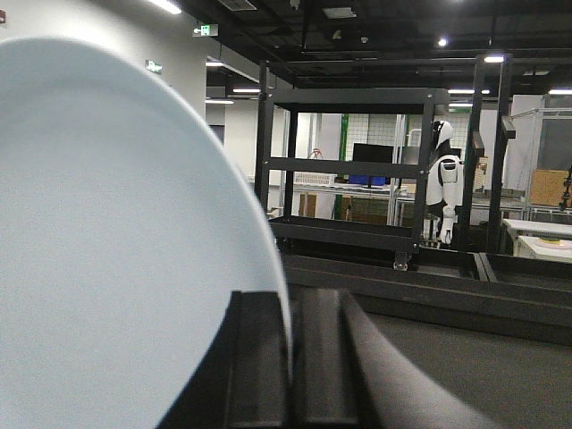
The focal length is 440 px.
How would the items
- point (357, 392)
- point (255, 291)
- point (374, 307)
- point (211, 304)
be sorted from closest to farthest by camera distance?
1. point (357, 392)
2. point (255, 291)
3. point (211, 304)
4. point (374, 307)

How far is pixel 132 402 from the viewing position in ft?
0.489

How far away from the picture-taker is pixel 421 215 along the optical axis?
1671 millimetres

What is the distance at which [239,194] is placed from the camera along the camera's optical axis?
127mm

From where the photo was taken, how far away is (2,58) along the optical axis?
161 millimetres

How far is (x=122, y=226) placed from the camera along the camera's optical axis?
0.152 m

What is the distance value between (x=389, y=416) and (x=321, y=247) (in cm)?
188.3

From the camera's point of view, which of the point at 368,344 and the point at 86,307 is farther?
the point at 86,307

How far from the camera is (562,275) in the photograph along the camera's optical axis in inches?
59.61

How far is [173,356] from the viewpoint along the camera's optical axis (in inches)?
5.77

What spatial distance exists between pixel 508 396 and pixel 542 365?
157mm

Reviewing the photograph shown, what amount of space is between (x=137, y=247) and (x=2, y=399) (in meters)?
0.096

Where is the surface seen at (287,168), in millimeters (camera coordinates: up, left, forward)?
(129, -7, 1823)

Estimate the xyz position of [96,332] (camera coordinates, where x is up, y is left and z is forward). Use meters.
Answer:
(-0.046, 0.065, 0.154)

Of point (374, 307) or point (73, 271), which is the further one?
point (374, 307)

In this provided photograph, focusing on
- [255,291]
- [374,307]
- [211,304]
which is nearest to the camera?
[255,291]

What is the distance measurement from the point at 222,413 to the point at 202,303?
3.03 inches

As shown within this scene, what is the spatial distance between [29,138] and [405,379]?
0.150 meters

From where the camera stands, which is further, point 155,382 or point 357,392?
point 155,382

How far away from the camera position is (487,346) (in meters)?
0.873

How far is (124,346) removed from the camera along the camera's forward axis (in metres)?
0.151

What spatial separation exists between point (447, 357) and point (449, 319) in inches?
5.90

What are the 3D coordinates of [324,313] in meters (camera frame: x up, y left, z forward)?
(-0.025, -0.009, 0.099)
